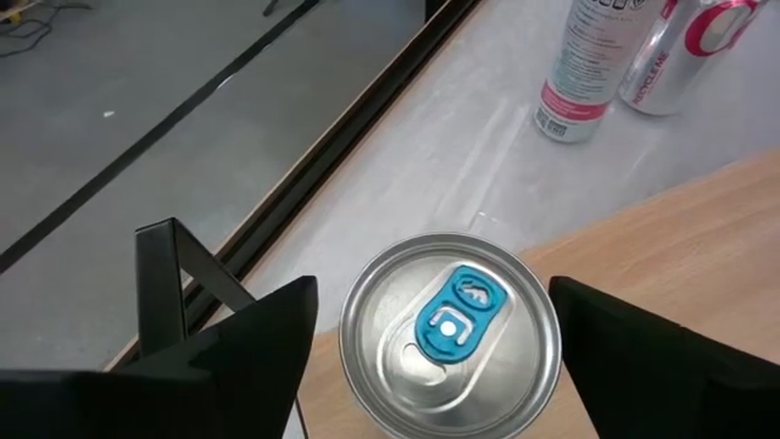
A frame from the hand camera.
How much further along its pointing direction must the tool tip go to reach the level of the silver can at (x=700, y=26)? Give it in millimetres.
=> 232 mm
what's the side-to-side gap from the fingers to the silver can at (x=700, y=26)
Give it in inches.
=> right 8.7 in
